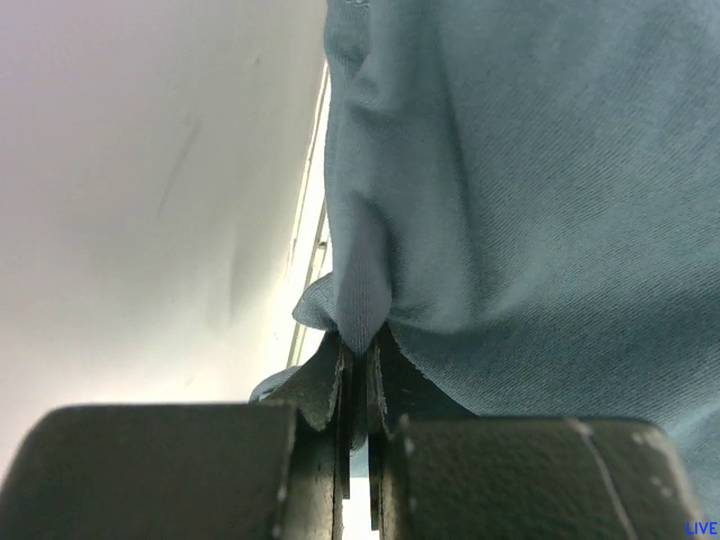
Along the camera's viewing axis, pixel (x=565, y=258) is 12.3 centimetres out.
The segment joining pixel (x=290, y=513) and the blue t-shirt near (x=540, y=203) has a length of 10.7 centimetres.
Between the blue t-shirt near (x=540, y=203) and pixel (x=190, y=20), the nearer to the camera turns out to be pixel (x=190, y=20).
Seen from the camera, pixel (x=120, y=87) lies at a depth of 8.5 centimetres.
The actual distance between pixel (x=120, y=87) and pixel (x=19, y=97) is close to 2.0 centimetres.
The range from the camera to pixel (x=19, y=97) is 6.8 centimetres.
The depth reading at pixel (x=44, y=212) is 8.2 centimetres.
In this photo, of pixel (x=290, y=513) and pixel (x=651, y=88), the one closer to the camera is pixel (x=290, y=513).
